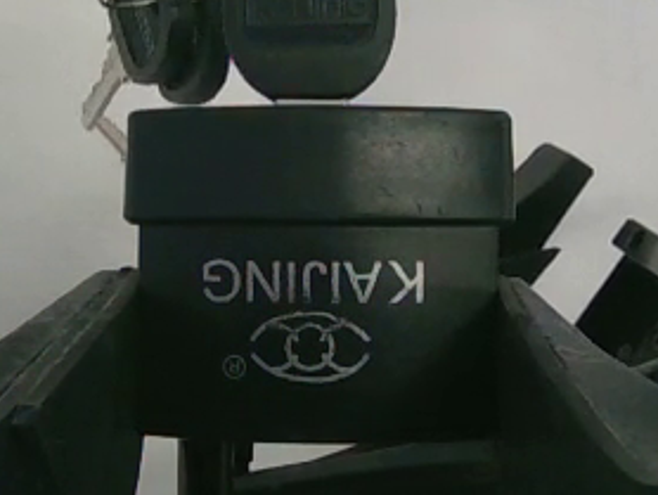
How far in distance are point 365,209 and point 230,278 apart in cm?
2.1

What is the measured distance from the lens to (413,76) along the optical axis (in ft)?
1.388

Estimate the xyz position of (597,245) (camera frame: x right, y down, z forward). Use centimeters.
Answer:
(14.2, -0.2, 48.8)

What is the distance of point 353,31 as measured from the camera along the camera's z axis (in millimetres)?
136

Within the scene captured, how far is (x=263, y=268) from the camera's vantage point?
129 mm

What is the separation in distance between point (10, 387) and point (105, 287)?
0.038 metres

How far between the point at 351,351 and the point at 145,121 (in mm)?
43

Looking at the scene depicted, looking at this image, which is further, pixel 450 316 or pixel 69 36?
pixel 69 36

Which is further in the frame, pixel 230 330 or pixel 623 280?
pixel 623 280

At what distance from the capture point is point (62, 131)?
31.9 centimetres

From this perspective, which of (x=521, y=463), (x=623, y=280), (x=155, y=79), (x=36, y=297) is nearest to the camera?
(x=521, y=463)

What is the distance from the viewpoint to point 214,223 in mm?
130

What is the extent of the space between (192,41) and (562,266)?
1.156 ft

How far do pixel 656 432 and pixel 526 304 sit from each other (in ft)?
0.137

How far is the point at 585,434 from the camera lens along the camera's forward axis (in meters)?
0.086

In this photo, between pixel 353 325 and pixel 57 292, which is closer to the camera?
pixel 353 325

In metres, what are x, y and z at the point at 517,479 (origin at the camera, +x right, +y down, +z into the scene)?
(0.024, 0.030, 0.120)

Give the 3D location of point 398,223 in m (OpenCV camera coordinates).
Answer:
(0.010, -0.003, 0.128)

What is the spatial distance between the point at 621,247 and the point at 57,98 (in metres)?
0.193

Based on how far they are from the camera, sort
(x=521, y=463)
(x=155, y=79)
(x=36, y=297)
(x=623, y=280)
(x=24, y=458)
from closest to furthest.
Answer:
(x=24, y=458) → (x=521, y=463) → (x=155, y=79) → (x=623, y=280) → (x=36, y=297)

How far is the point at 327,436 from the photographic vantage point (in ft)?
0.427

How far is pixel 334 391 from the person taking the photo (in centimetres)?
12.9

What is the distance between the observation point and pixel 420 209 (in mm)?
128
